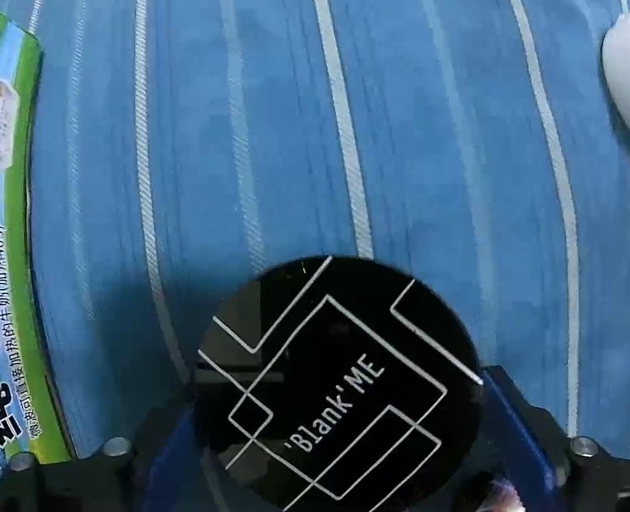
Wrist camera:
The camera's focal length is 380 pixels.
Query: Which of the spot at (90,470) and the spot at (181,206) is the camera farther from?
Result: The spot at (181,206).
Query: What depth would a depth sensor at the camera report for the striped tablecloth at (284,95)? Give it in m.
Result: 0.088 m.
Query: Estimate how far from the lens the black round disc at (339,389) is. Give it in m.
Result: 0.082 m.
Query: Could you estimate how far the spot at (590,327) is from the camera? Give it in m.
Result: 0.083 m.
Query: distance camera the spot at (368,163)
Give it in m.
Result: 0.087 m.
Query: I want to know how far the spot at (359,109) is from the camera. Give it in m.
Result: 0.087 m.
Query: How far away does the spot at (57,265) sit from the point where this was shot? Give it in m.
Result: 0.097 m.
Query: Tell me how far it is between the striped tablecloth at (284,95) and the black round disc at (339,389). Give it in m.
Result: 0.073 m.
